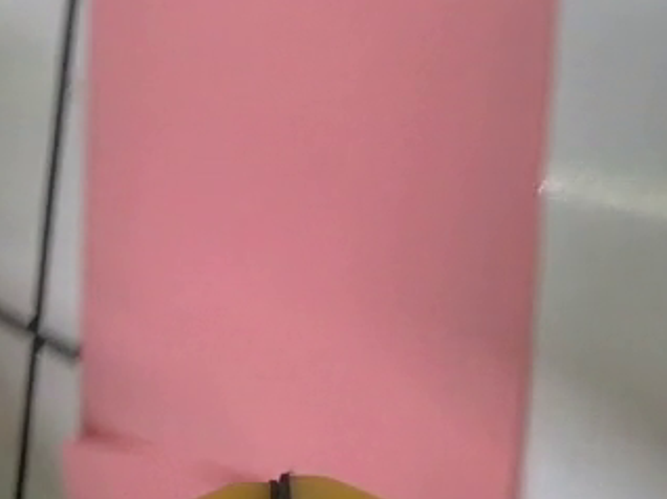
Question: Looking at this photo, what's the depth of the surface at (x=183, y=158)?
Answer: Maybe 15.2 centimetres.

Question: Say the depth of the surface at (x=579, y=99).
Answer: Somewhere near 11.0 centimetres.

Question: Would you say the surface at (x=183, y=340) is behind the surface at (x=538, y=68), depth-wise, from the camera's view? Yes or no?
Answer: yes

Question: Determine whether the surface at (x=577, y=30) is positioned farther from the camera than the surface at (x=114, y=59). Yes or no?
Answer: no

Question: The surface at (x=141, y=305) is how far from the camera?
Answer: 16.2 centimetres from the camera.

